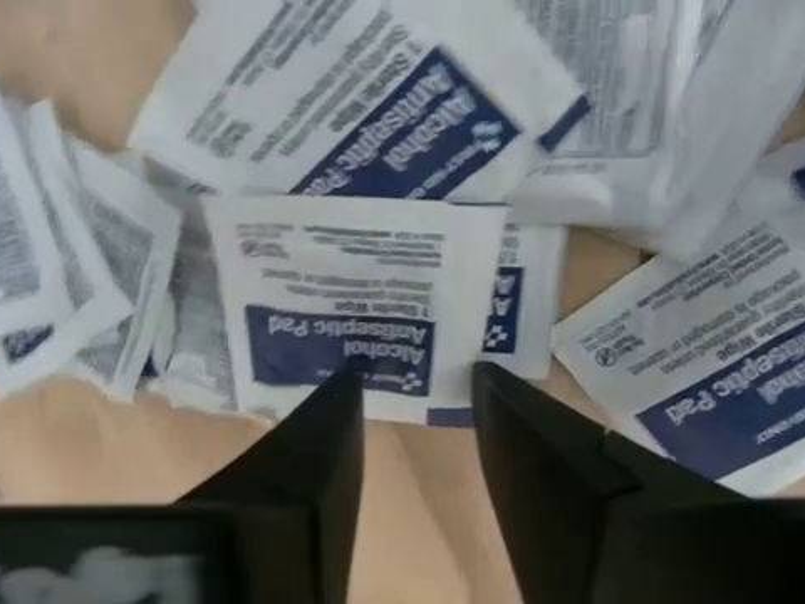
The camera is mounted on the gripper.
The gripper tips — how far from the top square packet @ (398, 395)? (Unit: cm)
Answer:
about 0.6 cm
